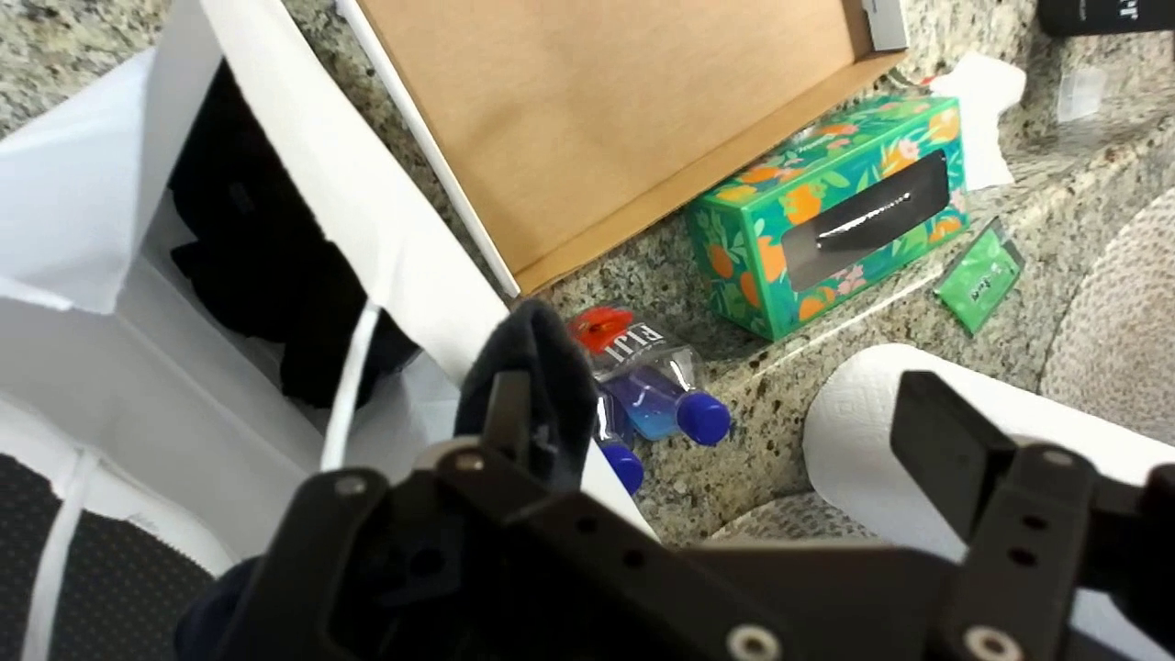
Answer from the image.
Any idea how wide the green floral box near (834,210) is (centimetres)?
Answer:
13.8cm
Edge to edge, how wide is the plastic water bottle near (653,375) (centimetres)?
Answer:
6.3cm
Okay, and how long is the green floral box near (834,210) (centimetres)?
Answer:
23.6cm
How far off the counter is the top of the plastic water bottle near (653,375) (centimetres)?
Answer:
6.6cm
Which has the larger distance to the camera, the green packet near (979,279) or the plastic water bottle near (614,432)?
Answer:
the green packet
